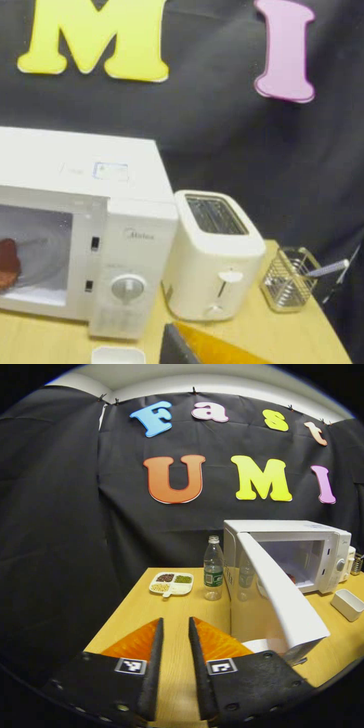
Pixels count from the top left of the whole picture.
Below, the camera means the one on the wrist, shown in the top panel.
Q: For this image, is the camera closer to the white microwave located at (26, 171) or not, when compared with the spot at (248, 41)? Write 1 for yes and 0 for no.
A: 1
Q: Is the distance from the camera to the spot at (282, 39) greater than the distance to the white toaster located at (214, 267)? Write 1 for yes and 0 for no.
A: 1
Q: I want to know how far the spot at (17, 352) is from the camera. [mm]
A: 379 mm
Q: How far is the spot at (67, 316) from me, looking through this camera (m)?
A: 0.453 m
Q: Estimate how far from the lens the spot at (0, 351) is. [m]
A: 0.370 m
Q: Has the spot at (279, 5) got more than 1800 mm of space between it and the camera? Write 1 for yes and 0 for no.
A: 0
